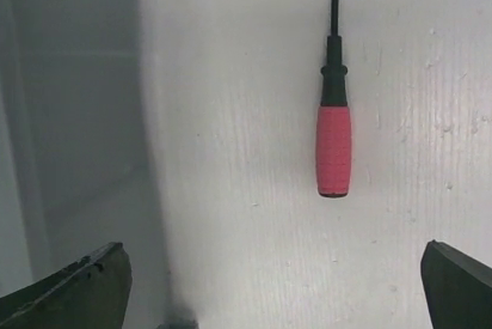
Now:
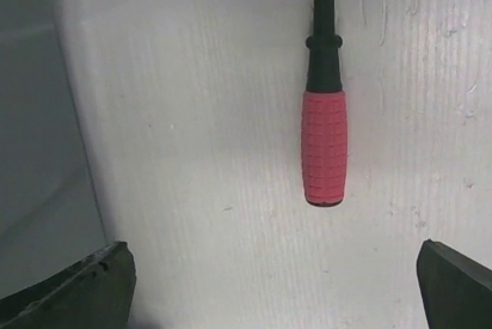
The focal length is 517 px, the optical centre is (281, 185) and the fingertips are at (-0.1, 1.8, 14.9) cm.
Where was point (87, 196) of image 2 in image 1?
[143, 189]
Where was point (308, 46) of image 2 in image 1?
[322, 73]
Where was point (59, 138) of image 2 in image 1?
[130, 136]
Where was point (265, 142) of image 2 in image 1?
[287, 151]
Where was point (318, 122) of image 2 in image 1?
[329, 128]
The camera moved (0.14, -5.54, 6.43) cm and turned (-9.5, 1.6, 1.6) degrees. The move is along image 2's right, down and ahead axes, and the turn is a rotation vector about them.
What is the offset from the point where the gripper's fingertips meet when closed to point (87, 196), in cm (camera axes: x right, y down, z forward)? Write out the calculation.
In image 1: (143, 189)
Lens distortion: small
With the camera's turn undone = (143, 189) rotated by (9.5, -1.6, -1.6) degrees = (125, 106)
Shift in y = 106 - 196 = -90 px
Pixels from centre = 106 - 185 = -79 px
Depth = (focal length * move down - pixels from centre * move ahead) / shift = (517 * (-5.54) - (-79) * 6.43) / (-90) = (-2864.18 - (-507.97)) / (-90) = -2356.21 / (-90) = 26.2 cm
Right of the camera = (x - centre x) * depth / focal length = (87 - 281) * 26.2 / 517 = -9.8 cm
Down from the camera = (y - centre y) * depth / focal length = (196 - 185) * 26.2 / 517 = 0.6 cm
From the fingertips = (right, down, depth) - fingertips = (-9.8, 0.6, 26.2) - (-0.1, 1.8, 14.9) = (-9.7, -1.2, 11.3) cm
Would the fingertips close on that exact spot? no
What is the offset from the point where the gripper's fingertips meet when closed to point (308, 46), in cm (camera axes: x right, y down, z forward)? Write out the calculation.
In image 1: (322, 73)
Lens distortion: small
With the camera's turn undone = (322, 73) rotated by (9.5, -1.6, -1.6) degrees = (305, -22)
Shift in y = -22 - 46 = -68 px
Pixels from centre = -22 - 185 = -207 px
Depth = (focal length * move down - pixels from centre * move ahead) / shift = (517 * (-5.54) - (-207) * 6.43) / (-68) = (-2864.18 - (-1331.01)) / (-68) = -1533.17 / (-68) = 22.5 cm
Right of the camera = (x - centre x) * depth / focal length = (308 - 281) * 22.5 / 517 = 1.2 cm
Down from the camera = (y - centre y) * depth / focal length = (46 - 185) * 22.5 / 517 = -6.0 cm
From the fingertips = (right, down, depth) - fingertips = (1.2, -6.0, 22.5) - (-0.1, 1.8, 14.9) = (1.3, -7.8, 7.6) cm
Would the fingertips close on that exact spot? no
